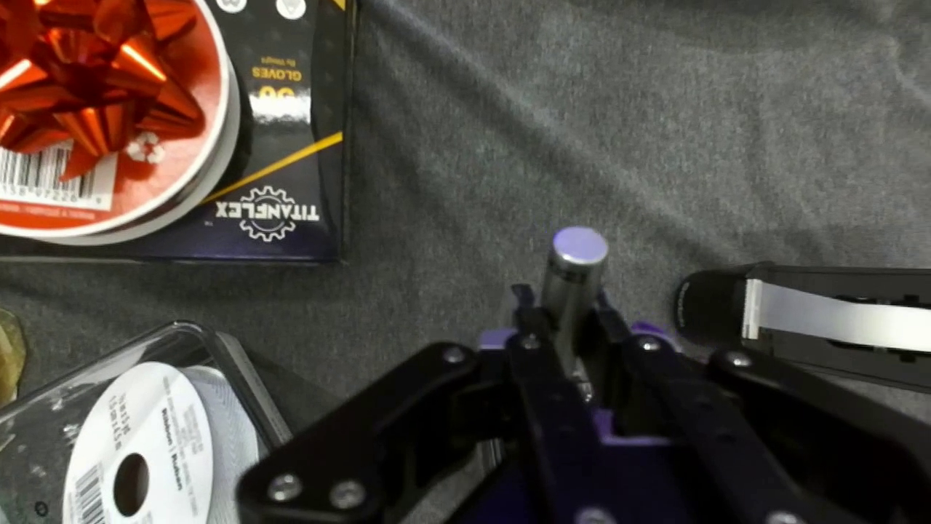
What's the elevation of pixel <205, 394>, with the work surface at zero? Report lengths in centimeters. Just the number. 7.3
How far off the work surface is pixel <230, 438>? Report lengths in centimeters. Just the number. 7.9
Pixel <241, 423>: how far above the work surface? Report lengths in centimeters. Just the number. 7.4
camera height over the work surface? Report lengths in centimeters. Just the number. 26.4
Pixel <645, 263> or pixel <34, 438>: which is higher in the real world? pixel <34, 438>
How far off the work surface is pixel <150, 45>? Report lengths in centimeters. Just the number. 10.6
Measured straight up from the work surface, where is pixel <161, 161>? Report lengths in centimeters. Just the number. 8.7
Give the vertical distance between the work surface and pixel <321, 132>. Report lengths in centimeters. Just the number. 5.9
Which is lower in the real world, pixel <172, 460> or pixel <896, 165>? pixel <896, 165>
